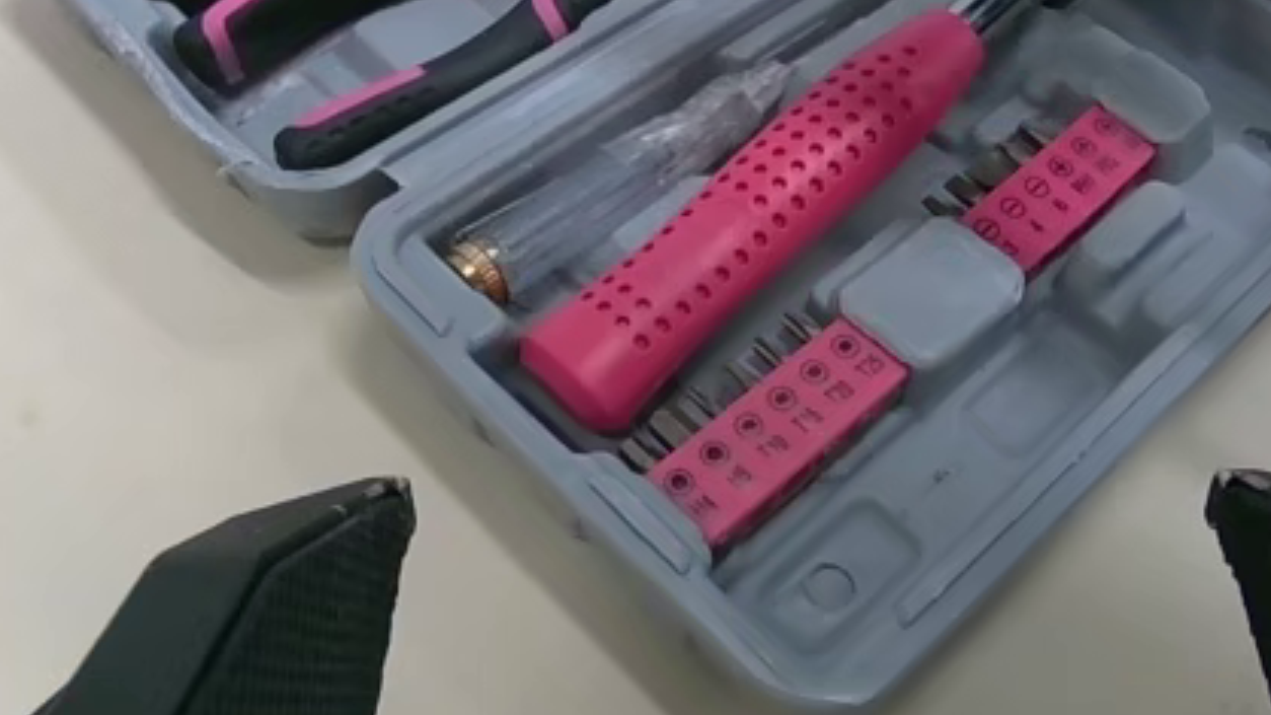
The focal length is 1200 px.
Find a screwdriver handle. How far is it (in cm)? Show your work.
Location: (615, 342)
Endpoints: (724, 171), (800, 250)
Apparent size = √((800 − 724)² + (250 − 171)²) = 110 px
Real size ≈ 1.9 cm
Distance from the camera = focal length × real size / apparent size = 1200 × 1.9 / 110 = 20.7 cm
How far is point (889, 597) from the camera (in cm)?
18.8
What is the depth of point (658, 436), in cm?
19.7
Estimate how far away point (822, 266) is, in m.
0.221
